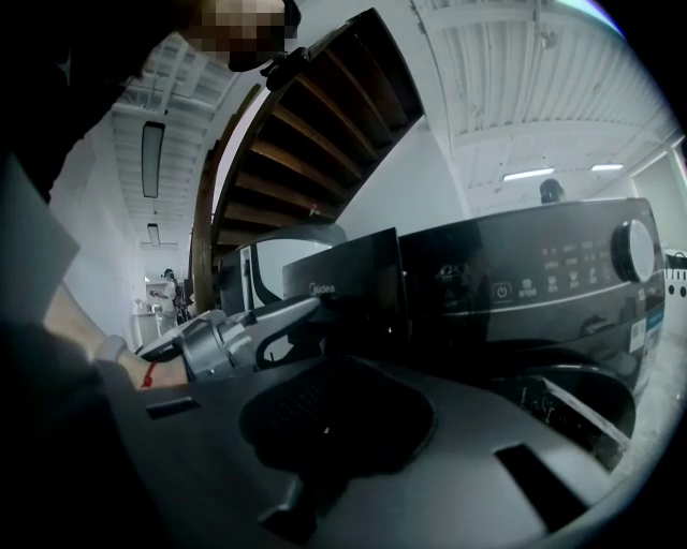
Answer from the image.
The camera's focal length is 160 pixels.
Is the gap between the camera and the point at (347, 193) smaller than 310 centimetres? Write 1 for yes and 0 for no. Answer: 1
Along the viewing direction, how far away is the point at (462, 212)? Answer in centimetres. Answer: roughly 134.3 centimetres
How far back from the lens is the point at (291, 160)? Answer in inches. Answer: roughly 44.4 inches
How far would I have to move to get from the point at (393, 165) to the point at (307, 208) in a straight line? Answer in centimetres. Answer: roughly 107.6 centimetres
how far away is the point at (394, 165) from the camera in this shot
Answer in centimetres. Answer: roughly 156.9 centimetres
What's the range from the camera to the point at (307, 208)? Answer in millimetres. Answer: roughly 1570 millimetres
